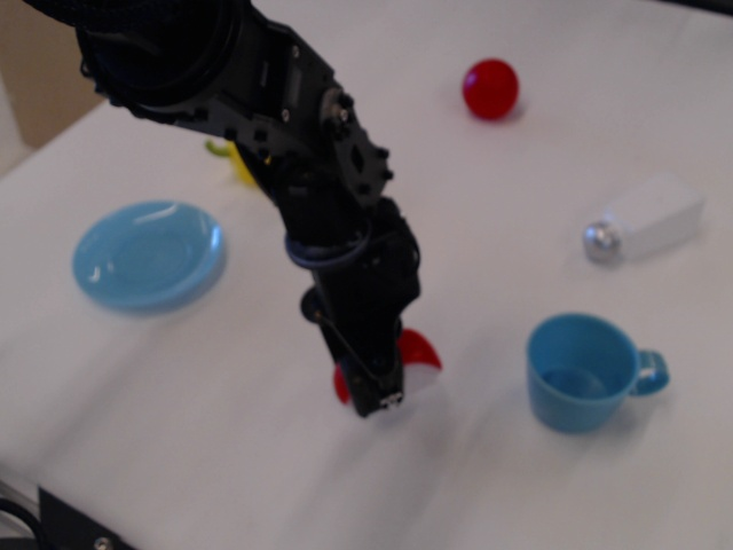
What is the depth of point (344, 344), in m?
0.395
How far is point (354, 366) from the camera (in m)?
0.334
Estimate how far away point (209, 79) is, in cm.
18.8
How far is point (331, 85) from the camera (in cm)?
25.5
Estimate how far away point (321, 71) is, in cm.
24.6
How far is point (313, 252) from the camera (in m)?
0.306
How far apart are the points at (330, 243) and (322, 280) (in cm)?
2.0
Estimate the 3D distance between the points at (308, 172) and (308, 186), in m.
0.009
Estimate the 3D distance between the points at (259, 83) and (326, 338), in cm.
19.2
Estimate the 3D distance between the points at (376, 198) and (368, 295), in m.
0.049
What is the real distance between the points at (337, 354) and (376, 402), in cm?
4.3
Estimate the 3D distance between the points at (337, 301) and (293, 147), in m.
0.099
